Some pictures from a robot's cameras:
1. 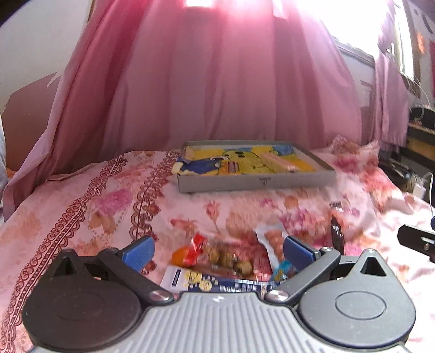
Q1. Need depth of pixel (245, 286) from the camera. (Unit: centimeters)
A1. 24.9

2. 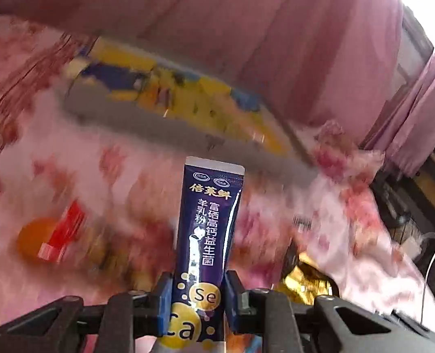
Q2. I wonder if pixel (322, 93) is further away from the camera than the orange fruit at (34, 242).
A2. yes

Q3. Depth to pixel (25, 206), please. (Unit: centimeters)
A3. 21.0

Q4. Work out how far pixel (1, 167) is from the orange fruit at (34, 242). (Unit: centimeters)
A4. 7.5

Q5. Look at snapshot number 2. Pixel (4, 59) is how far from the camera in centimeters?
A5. 25.8

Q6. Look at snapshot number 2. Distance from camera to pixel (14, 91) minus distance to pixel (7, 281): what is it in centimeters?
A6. 6.8

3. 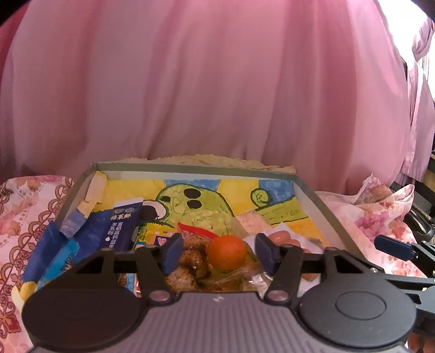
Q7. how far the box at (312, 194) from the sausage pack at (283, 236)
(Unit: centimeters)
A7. 15.3

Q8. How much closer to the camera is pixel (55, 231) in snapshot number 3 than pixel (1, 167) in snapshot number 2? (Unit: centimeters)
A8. 5.1

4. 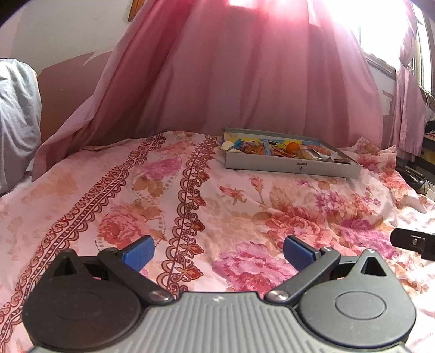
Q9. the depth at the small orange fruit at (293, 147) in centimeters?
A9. 46.2

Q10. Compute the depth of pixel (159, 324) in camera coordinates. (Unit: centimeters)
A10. 4.7

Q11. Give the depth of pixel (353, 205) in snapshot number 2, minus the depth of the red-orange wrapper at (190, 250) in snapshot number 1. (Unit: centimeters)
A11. 28.9

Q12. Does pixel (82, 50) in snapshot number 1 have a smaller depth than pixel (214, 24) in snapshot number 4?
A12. yes

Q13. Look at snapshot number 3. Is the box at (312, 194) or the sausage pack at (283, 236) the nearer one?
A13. sausage pack

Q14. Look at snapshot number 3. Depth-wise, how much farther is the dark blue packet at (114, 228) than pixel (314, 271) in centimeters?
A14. 11.1

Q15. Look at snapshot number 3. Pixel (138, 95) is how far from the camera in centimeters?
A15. 32.9

